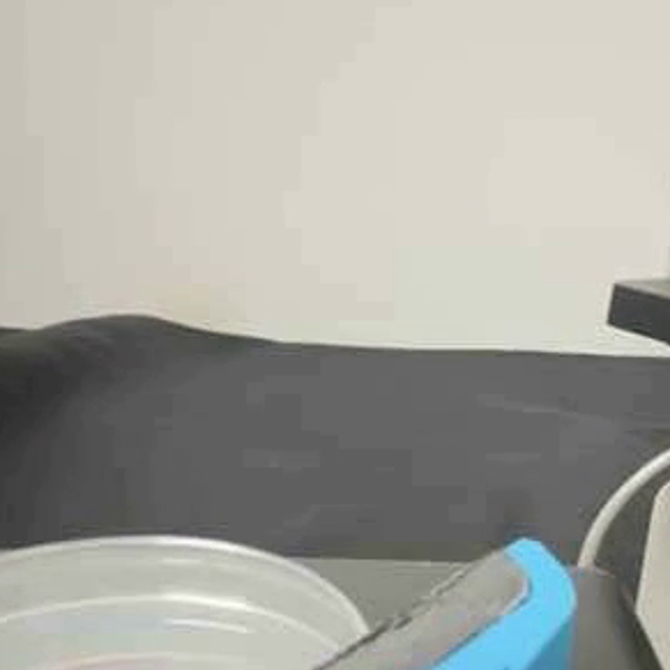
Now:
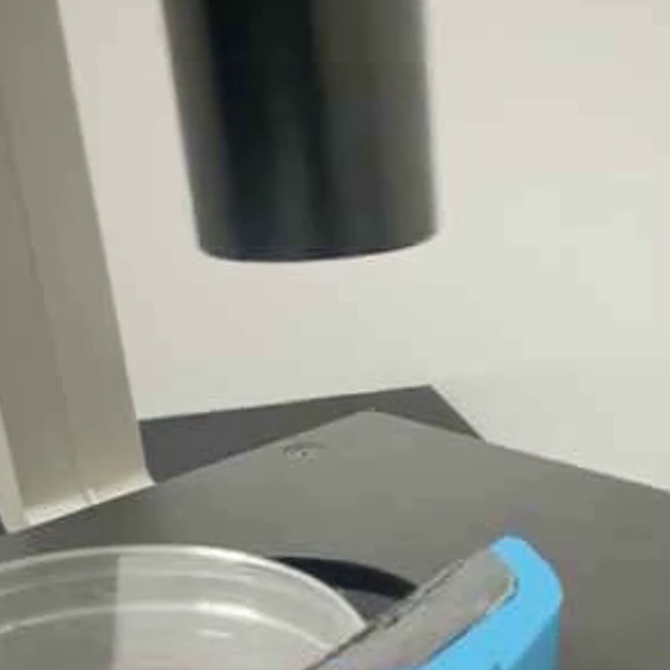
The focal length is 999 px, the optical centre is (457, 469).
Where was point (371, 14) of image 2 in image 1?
out of view
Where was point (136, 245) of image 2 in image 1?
[587, 95]
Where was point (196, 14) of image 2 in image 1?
out of view
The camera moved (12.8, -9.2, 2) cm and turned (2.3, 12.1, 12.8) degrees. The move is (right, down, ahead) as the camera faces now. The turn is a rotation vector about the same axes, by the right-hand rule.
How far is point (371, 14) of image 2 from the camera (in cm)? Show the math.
Same point in image 1: out of view, so can't triangulate
Estimated depth ≈ 17.8 cm
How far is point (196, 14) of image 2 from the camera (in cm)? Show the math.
Same point in image 1: out of view, so can't triangulate
Estimated depth ≈ 17.7 cm
